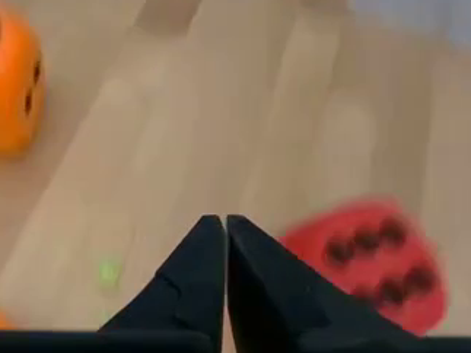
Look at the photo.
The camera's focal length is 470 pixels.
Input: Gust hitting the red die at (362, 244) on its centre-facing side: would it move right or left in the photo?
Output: Right.
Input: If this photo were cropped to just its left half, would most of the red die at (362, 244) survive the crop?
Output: No.
